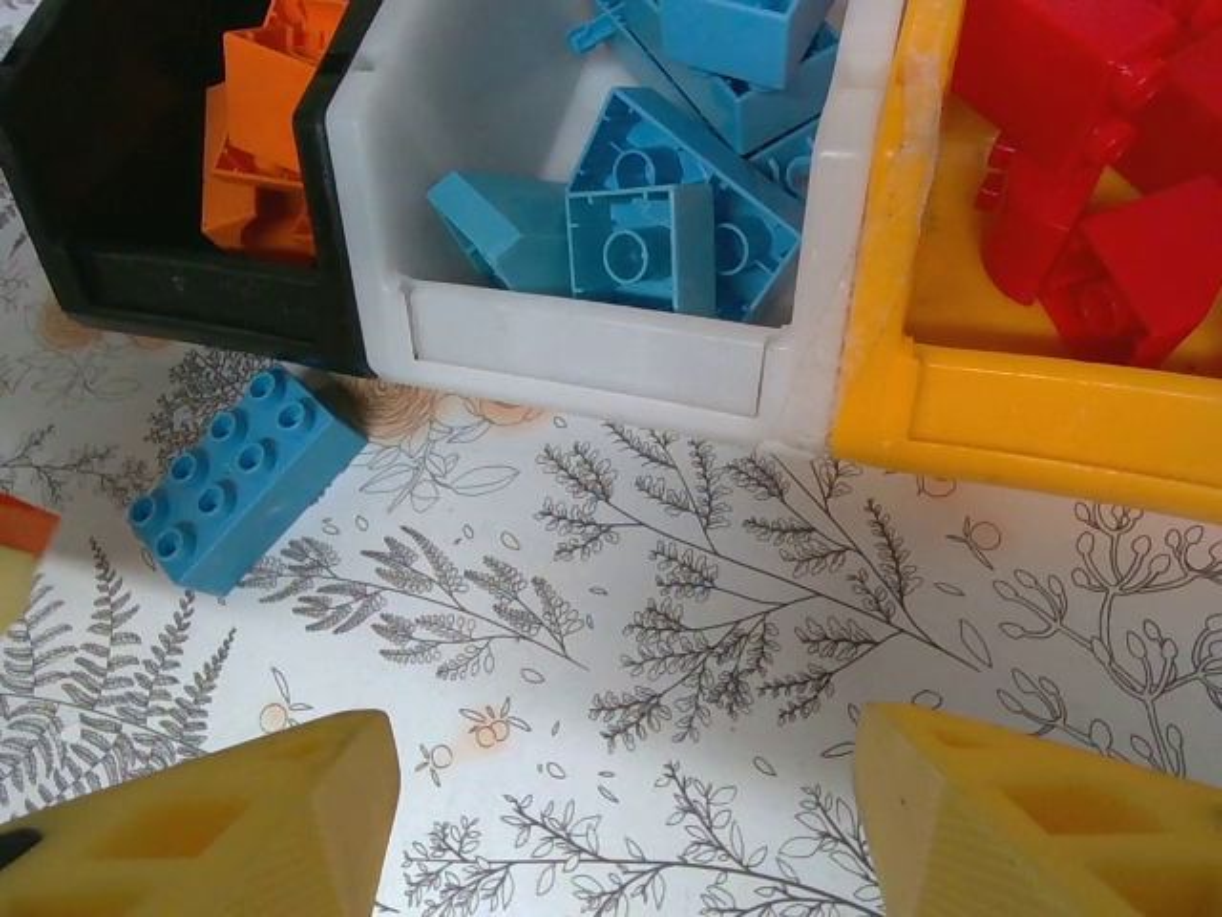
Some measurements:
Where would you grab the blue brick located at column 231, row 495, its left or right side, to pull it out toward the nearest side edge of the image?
left

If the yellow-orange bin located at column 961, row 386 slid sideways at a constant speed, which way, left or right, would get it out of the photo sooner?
right

